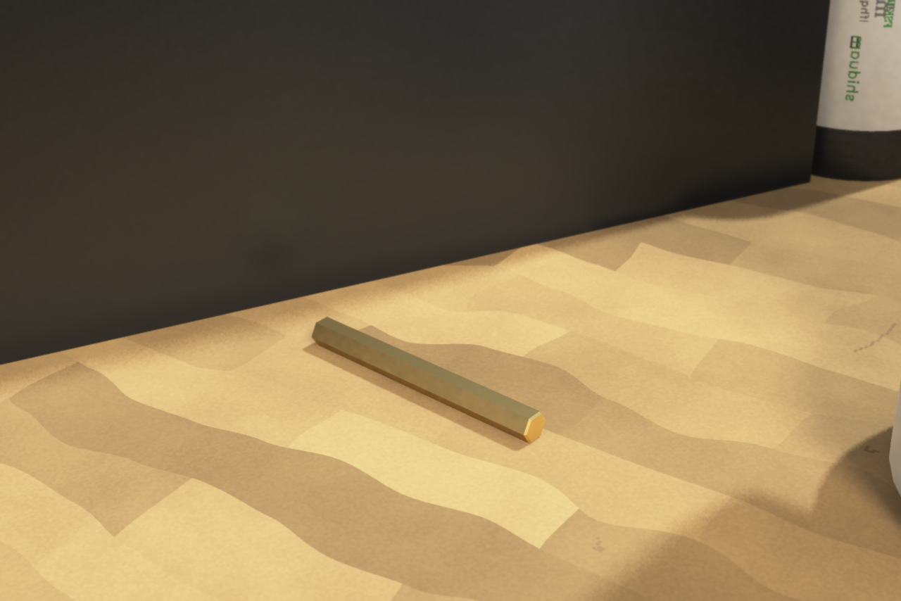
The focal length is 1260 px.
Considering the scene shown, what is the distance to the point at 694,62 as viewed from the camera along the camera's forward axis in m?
0.321

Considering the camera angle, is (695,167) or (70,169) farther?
(695,167)

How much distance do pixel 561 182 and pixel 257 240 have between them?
79 mm

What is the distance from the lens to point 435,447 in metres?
0.249

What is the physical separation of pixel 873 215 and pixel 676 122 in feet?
0.193

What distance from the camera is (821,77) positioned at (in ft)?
1.113

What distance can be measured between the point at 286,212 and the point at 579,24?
0.273 feet

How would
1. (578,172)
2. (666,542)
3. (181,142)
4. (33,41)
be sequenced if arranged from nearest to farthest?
1. (666,542)
2. (33,41)
3. (181,142)
4. (578,172)

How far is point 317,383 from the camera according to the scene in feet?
0.888

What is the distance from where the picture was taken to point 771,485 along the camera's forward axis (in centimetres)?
23.5

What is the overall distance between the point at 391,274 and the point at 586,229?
0.054 metres

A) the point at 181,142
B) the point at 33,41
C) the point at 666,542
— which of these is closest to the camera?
the point at 666,542

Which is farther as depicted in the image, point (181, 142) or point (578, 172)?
point (578, 172)

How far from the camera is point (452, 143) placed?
0.995ft

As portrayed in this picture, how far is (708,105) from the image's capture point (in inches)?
12.94

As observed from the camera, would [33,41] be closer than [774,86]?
Yes

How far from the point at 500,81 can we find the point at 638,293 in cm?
6.0

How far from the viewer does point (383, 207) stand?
303mm

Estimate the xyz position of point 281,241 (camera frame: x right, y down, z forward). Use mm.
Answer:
(-40, -14, 297)

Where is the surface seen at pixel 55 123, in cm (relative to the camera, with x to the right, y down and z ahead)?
(-8.2, -3.7, 26.4)

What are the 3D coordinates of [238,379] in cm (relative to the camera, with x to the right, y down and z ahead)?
(-4.6, 1.7, 27.3)

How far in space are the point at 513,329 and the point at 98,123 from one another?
0.101 meters

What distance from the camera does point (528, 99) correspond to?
0.306 metres
